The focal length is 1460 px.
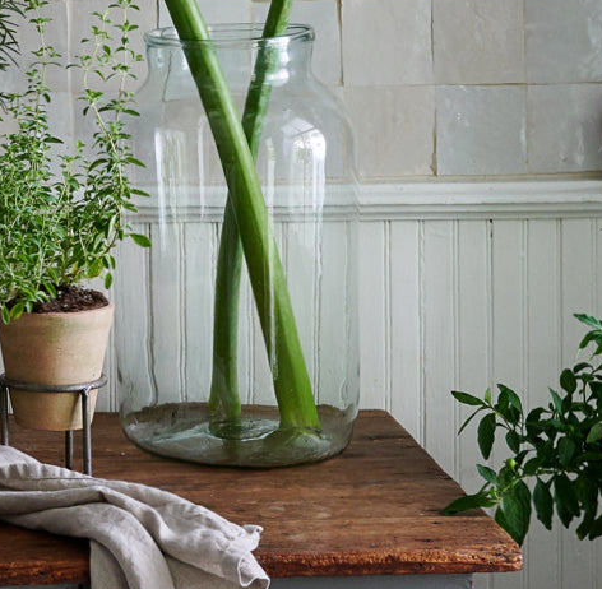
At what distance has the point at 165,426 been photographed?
5.42ft

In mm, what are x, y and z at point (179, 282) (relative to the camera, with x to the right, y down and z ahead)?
(-136, -14, 1640)

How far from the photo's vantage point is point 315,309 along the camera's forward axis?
164 centimetres

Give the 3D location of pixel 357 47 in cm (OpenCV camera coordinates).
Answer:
(7, -32, 191)

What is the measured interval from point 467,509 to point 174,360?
1.27 feet

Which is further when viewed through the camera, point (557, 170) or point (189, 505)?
point (557, 170)

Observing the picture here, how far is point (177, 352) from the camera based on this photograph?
164cm

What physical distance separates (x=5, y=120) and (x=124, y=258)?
24cm

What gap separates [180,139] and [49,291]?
0.76ft

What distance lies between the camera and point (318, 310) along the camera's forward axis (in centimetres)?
165

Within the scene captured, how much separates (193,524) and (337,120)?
53 cm

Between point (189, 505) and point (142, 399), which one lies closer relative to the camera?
point (189, 505)

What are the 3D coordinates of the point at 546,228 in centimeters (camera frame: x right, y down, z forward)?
(33, -9, 196)

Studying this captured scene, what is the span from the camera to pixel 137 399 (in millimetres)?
1670

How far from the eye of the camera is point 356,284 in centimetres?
169

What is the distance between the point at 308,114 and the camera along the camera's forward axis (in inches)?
63.5

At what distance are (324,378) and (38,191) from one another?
39 centimetres

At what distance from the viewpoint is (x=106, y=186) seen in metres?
1.56

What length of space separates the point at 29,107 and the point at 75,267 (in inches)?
10.5

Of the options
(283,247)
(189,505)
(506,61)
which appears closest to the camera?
(189,505)

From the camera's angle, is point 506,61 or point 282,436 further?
point 506,61

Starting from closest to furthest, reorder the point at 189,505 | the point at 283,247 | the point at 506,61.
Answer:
the point at 189,505
the point at 283,247
the point at 506,61

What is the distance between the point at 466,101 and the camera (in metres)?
1.93
